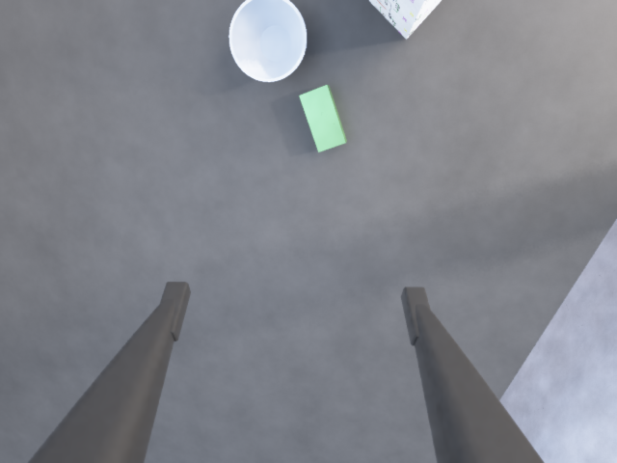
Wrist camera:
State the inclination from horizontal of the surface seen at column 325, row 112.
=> 0 deg
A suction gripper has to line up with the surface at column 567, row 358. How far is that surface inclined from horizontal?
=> 90 deg
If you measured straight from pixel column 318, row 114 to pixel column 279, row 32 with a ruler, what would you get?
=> 10 centimetres
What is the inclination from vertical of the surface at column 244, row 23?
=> 28 deg
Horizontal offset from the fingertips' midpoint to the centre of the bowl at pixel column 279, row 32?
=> 15 centimetres
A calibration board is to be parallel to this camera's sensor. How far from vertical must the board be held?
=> 69 deg
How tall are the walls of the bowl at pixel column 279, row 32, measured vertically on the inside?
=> 3 centimetres
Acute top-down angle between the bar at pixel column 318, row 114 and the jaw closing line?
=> 68 deg
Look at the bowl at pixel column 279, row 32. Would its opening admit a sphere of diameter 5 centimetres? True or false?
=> true
